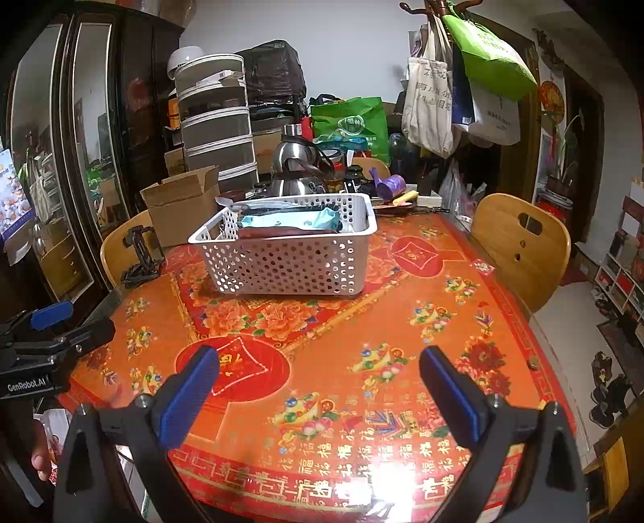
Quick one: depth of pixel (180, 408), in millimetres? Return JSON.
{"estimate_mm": 63}
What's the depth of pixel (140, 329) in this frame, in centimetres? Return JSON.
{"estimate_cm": 37.5}
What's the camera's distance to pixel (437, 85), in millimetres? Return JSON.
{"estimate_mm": 610}
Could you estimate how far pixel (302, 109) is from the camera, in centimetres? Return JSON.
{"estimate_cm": 104.5}
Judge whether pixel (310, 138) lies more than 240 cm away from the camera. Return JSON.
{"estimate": false}
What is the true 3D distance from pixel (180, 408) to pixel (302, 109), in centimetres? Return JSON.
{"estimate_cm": 132.8}
